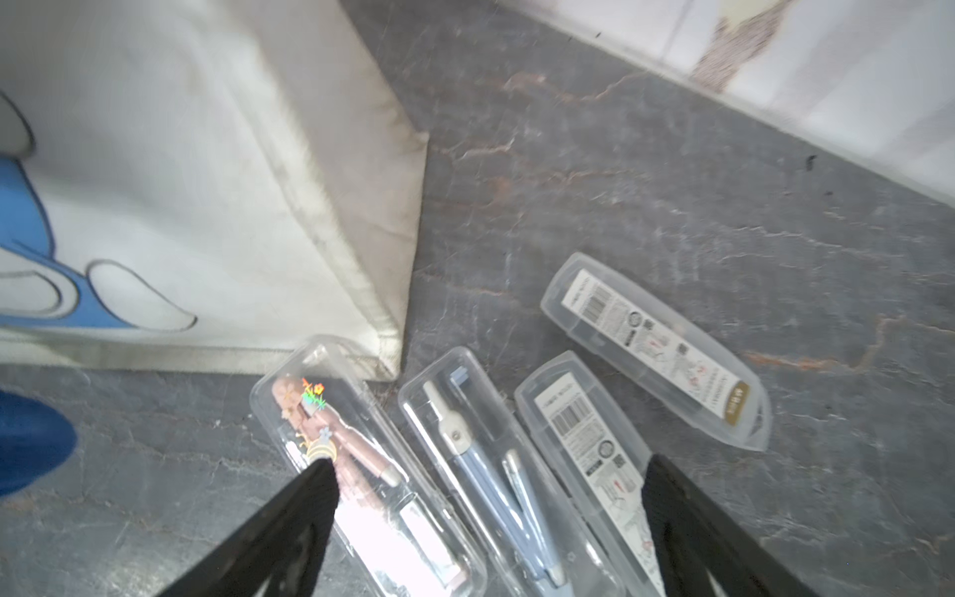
<question>Given the gripper's current pointing direction, how far ahead of the fingertips is the white paper label at (612, 475)?</question>
<answer>~5.3 centimeters.</answer>
<question>Sideways distance, fingertips to the white paper label at (612, 475)?</question>
<answer>6.4 centimeters right.</answer>
<question>side-to-side offset of the barcode at (575, 411) from fingertips</question>
<answer>4.7 centimeters right.</answer>
<question>How far is the barcode at (575, 411) in front of your fingers, counting only the gripper's forward direction?</question>
<answer>~7.1 centimeters.</answer>
